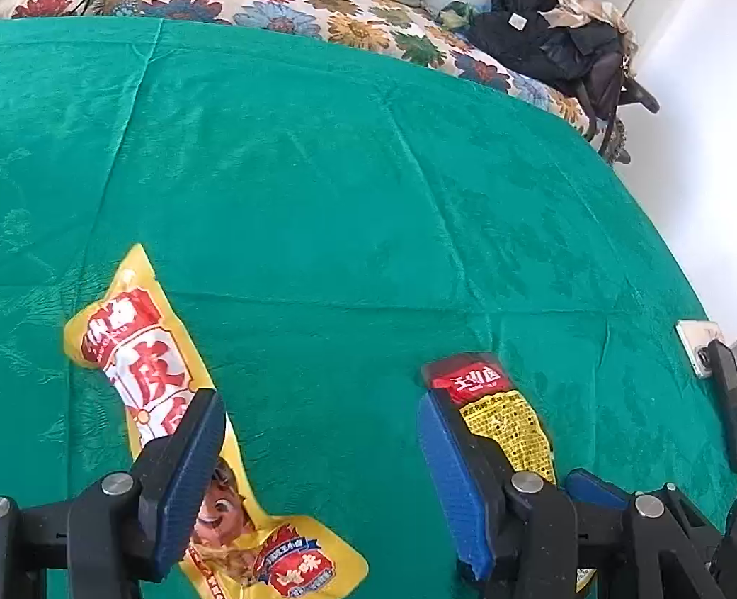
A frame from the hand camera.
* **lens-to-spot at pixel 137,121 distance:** 11 in.
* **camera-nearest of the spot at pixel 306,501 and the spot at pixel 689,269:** The spot at pixel 306,501.
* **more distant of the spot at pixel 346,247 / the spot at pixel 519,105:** The spot at pixel 519,105.
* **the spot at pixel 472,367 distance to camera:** 10 in.
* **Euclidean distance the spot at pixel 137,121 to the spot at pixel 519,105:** 22 in.
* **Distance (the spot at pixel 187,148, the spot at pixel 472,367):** 9 in.
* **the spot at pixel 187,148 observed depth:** 11 in.
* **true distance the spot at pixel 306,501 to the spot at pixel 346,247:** 6 in.
